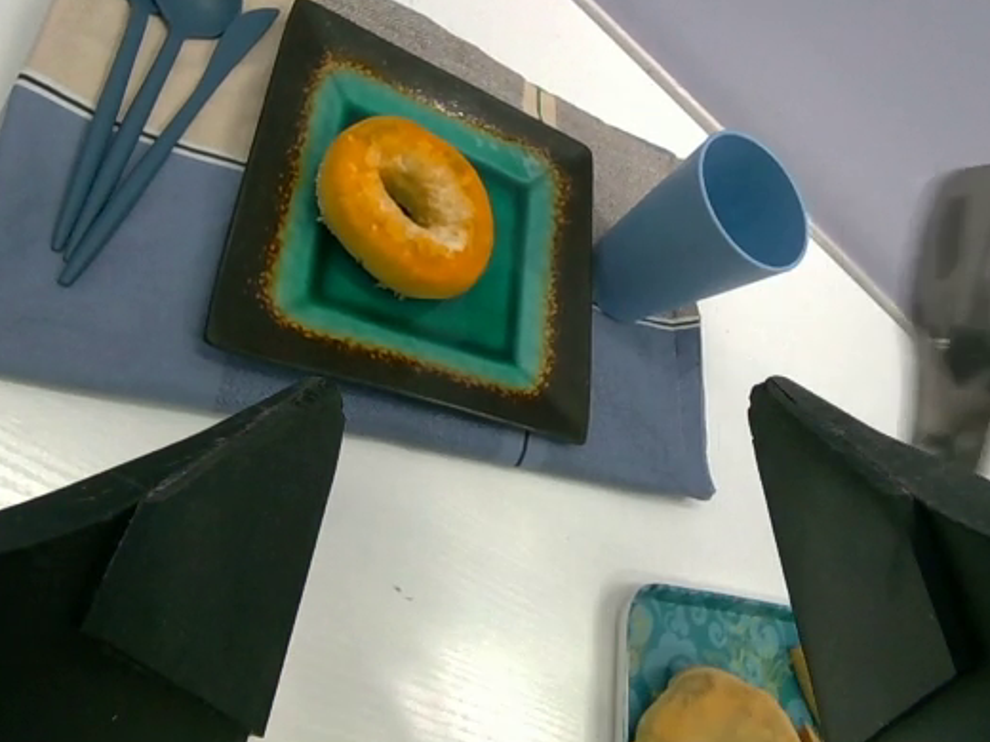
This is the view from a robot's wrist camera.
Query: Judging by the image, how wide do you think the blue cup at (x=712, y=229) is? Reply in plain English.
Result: The breadth of the blue cup at (x=712, y=229) is about 7.5 cm.
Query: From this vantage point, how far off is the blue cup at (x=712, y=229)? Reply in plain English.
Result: The estimated depth of the blue cup at (x=712, y=229) from the camera is 39.0 cm.
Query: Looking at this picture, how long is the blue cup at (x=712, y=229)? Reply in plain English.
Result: At full length, the blue cup at (x=712, y=229) measures close to 12.8 cm.
